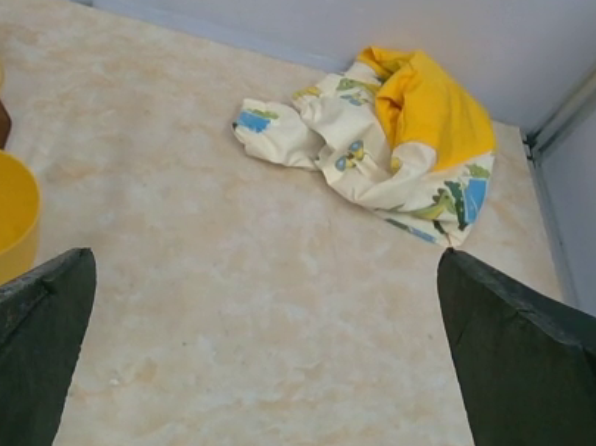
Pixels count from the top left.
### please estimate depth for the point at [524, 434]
Around 10.4 cm.

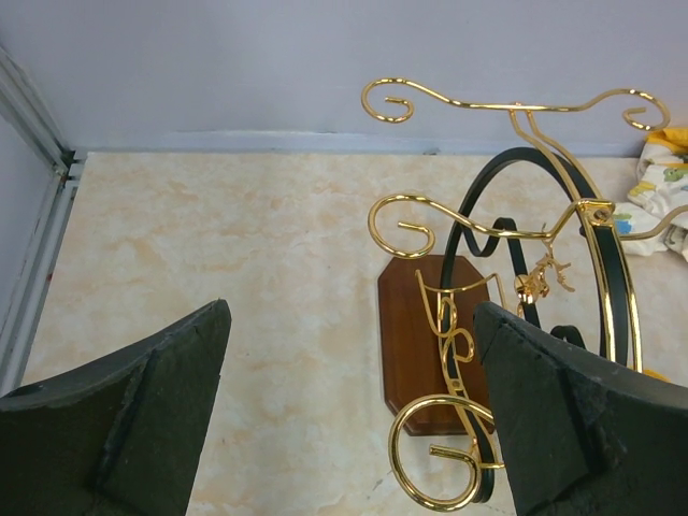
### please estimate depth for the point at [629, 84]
Around 58.3 cm.

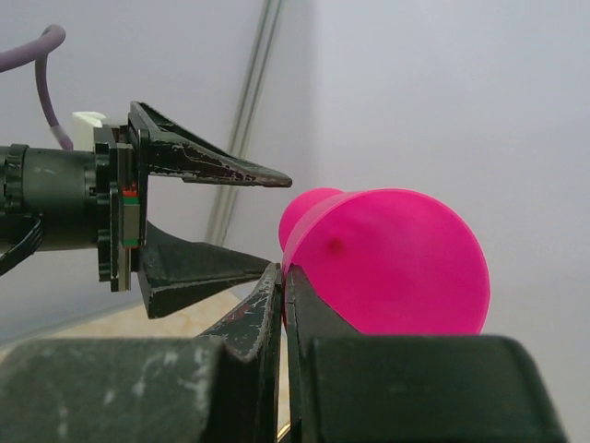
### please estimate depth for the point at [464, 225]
Around 14.0 cm.

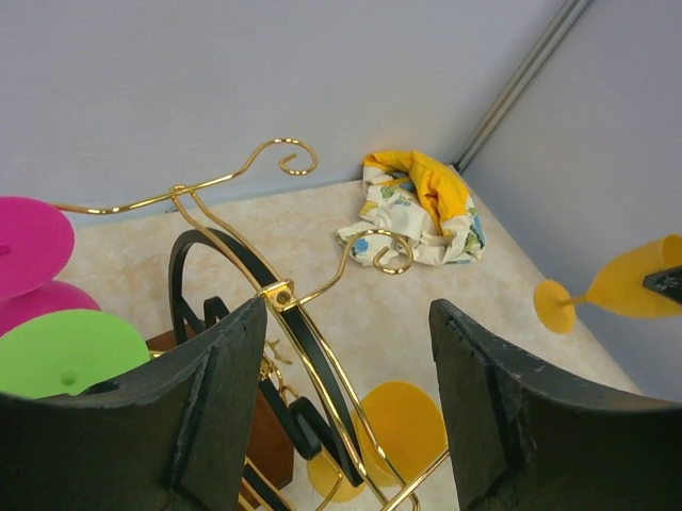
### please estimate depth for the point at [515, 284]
Around 77.0 cm.

